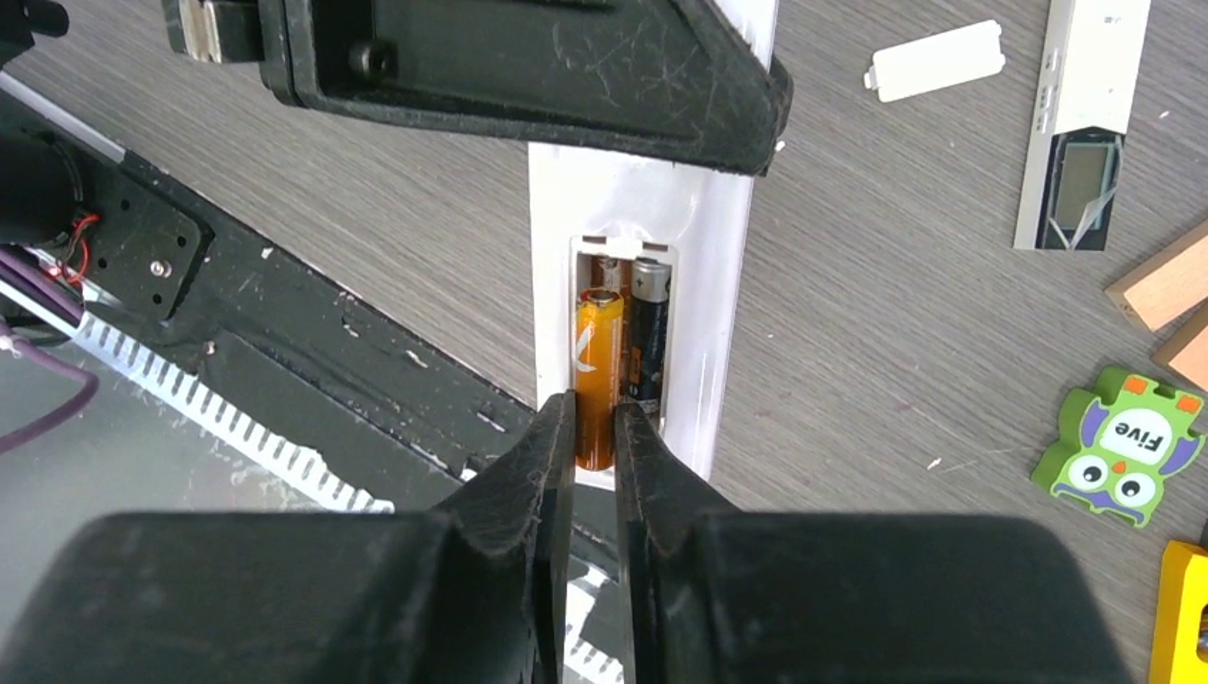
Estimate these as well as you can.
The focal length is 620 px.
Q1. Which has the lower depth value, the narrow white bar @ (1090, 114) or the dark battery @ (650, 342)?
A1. dark battery

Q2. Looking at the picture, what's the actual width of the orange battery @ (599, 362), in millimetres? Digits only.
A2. 10

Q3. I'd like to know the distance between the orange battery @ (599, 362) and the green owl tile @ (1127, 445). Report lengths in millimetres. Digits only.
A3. 301

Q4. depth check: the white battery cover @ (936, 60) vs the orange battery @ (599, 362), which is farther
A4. white battery cover

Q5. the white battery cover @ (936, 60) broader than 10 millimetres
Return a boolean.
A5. True

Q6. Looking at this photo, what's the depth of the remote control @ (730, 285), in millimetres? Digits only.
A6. 136

